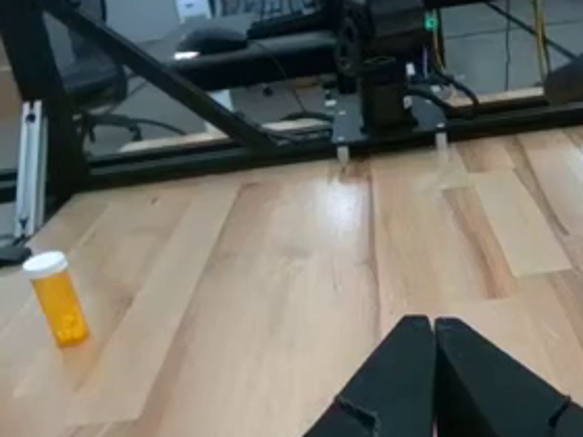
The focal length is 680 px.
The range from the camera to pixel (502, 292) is 0.425 meters.
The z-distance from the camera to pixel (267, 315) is 0.455 meters.
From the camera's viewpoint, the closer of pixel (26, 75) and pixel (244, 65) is pixel (26, 75).
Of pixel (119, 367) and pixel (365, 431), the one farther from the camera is pixel (119, 367).
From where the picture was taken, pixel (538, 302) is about 0.404 meters away.
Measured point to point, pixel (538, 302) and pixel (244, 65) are 0.809 meters apart.
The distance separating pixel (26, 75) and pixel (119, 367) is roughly 0.422 meters.
